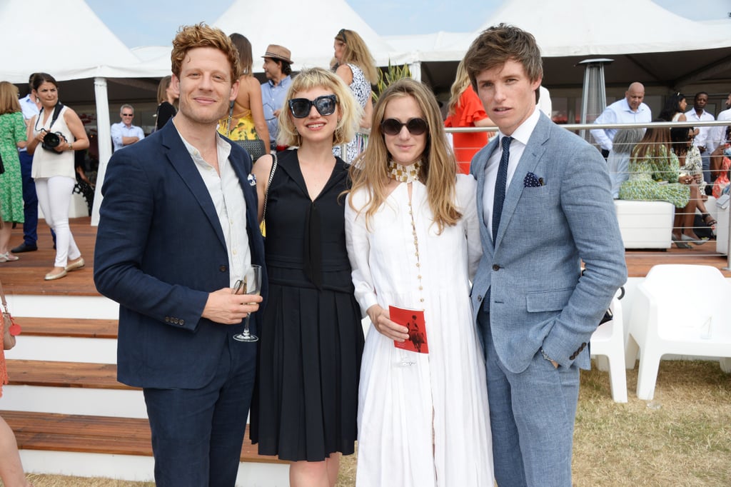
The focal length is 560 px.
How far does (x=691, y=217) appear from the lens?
700 cm

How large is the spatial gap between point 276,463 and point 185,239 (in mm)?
1900

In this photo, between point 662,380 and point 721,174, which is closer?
point 662,380

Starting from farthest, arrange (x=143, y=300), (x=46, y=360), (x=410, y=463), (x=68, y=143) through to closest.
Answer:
(x=68, y=143) → (x=46, y=360) → (x=410, y=463) → (x=143, y=300)

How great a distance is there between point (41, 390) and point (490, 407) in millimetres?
3196

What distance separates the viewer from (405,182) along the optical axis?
2.29 m

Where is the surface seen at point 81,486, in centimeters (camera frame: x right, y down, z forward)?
(-167, 143, 330)

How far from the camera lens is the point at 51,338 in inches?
167

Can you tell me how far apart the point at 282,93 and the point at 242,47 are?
107cm

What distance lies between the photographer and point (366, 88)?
475cm

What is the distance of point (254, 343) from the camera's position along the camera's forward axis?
2.25 meters

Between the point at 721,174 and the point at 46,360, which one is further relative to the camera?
the point at 721,174

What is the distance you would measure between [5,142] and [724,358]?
24.6 ft

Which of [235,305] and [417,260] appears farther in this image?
[417,260]

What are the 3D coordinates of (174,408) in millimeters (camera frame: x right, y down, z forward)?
(-655, 565, 1931)

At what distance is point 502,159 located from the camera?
204 centimetres

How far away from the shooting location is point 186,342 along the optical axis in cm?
192

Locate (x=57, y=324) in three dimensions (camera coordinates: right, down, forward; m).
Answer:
(-2.42, 0.64, 4.41)

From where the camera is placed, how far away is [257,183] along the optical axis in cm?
239

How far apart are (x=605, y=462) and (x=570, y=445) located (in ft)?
5.62

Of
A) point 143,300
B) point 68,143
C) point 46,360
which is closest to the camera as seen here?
point 143,300

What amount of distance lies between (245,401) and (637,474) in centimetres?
248

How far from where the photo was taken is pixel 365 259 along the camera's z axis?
7.47 feet
